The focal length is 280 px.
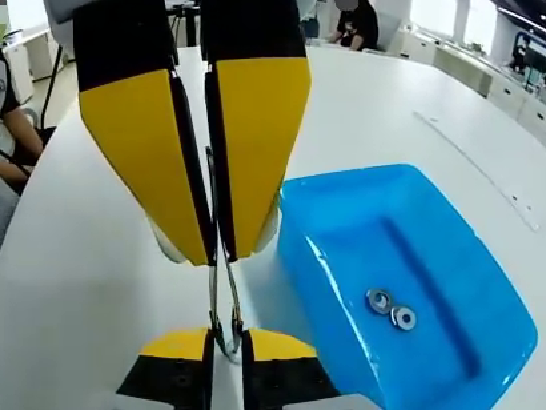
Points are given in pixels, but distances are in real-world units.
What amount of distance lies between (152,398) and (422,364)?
0.517 ft

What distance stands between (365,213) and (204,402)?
18.1cm

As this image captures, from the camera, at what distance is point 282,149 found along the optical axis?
0.061 m

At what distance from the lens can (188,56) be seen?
1.869 feet

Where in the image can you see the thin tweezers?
(217, 292)

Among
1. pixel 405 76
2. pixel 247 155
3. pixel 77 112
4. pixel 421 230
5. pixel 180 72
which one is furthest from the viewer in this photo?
pixel 405 76

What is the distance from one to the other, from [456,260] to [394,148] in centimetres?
19.7

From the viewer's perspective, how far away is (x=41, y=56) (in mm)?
2425

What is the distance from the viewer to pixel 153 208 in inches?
2.29

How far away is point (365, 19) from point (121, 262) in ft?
7.597

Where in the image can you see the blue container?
(476, 292)

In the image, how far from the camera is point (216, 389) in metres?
0.122

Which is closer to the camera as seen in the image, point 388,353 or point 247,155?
point 247,155

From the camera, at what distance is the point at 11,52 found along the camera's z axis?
1.649m

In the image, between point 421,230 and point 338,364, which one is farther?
point 421,230

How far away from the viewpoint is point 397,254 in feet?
0.656

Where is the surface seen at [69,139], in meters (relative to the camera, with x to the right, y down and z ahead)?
(-0.250, -0.084, 0.278)

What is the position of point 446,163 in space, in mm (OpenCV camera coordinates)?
(236, -54, 325)

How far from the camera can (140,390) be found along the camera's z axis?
0.186ft
